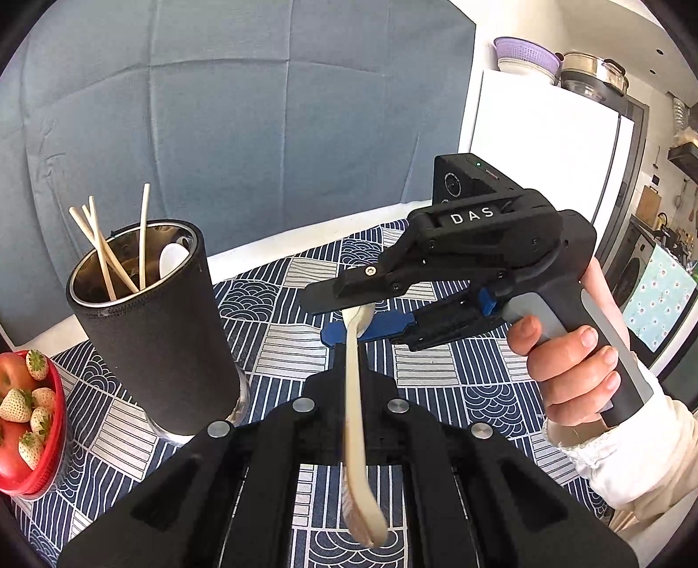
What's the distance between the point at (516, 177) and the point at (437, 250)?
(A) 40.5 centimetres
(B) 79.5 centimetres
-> B
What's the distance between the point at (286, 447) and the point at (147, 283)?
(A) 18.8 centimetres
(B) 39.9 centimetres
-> A
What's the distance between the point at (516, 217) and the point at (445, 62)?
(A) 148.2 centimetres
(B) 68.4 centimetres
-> B
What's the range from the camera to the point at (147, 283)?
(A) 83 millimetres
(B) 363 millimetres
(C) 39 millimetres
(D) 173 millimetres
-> D
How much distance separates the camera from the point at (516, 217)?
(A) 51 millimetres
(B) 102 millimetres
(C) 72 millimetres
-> B
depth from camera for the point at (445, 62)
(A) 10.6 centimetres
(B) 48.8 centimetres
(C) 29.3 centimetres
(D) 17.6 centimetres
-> B
